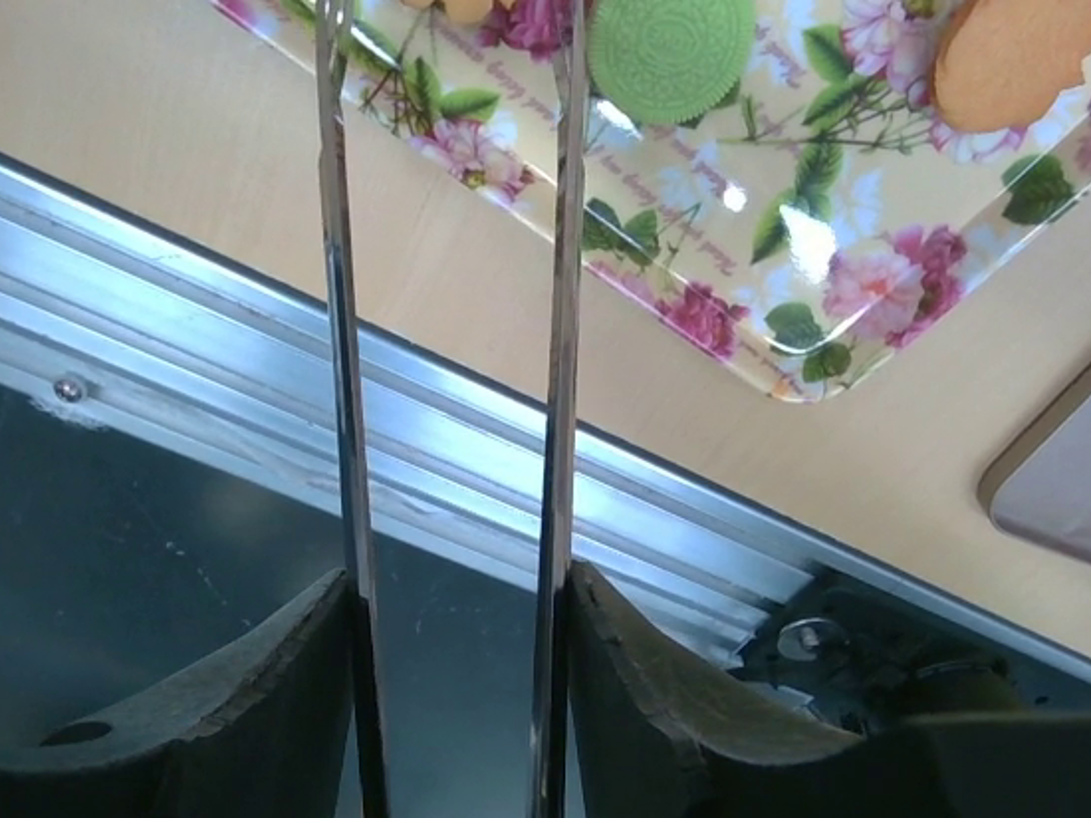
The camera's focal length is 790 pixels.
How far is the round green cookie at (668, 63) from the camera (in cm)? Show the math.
Physical span ~ 4.2 cm
Endpoints: (590, 63), (744, 63)
Span in the image = 744 - 590 = 154 px
Depth = focal length * physical span / span in the image = 790 * 4.2 / 154 = 21.5 cm
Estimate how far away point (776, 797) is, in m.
0.045
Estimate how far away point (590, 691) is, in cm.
11.5
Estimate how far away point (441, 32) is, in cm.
21.5
